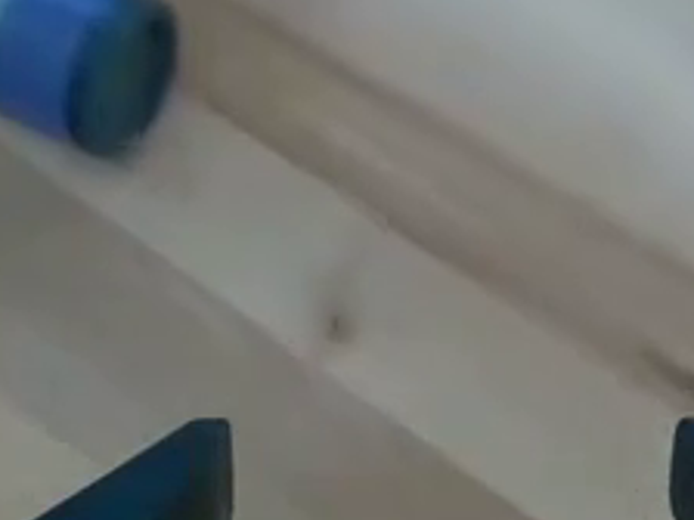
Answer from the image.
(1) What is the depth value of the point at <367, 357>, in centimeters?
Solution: I'd say 20.5 cm.
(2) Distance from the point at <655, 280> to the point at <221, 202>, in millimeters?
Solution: approx 91 mm
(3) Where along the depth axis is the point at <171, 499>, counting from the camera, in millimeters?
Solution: That's 83 mm.
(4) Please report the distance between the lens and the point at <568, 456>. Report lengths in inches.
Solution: Roughly 7.7 in.
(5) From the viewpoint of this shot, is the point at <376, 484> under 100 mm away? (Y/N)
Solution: N.
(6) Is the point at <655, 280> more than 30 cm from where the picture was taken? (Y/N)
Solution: N.
